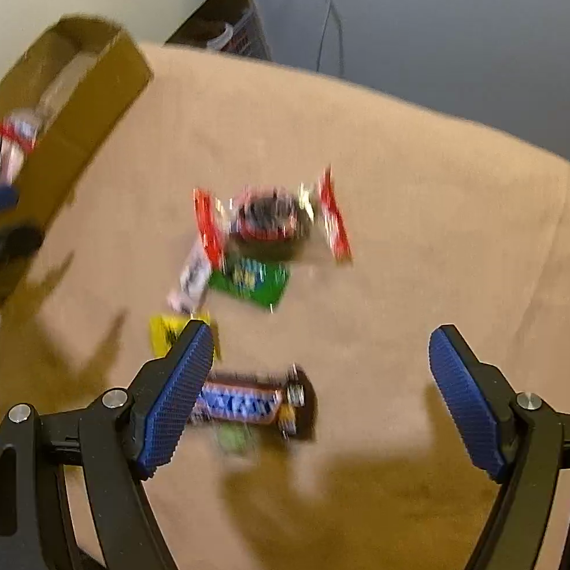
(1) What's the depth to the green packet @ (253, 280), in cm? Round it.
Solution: 20 centimeters
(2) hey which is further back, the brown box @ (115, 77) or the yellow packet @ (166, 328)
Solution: the brown box
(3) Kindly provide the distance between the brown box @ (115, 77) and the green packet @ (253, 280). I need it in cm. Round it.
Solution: 21 centimeters
